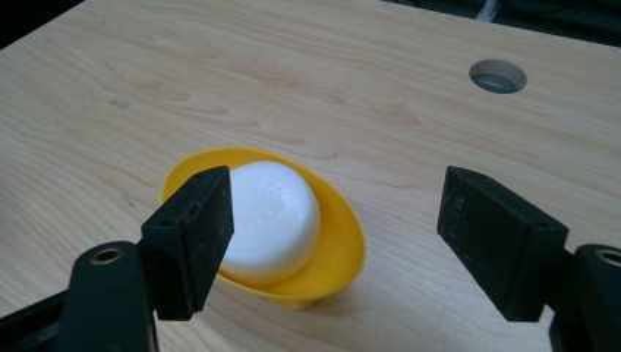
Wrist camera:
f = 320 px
Which one's nearer, pixel <211, 79> or pixel <445, 116>?

In the comparison between pixel <211, 79> and pixel <445, 116>, the closer to the camera is pixel <445, 116>.

Which one's nearer, pixel <489, 25> or pixel <138, 22>?

In the comparison between pixel <489, 25> and pixel <138, 22>, the closer to the camera is pixel <489, 25>.

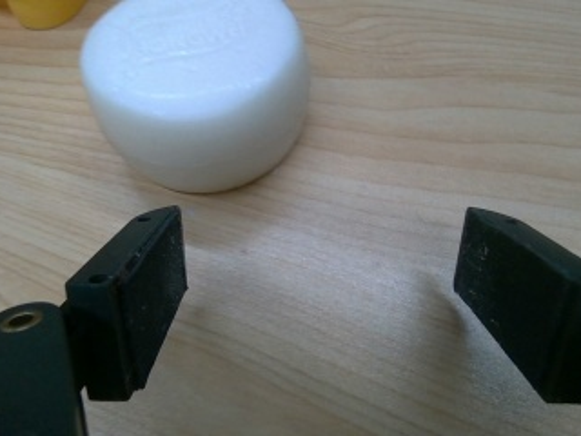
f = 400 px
Which one's nearer, pixel <443, 151> or pixel <447, 380>?

In the comparison between pixel <443, 151> and pixel <447, 380>, the closer to the camera is pixel <447, 380>.

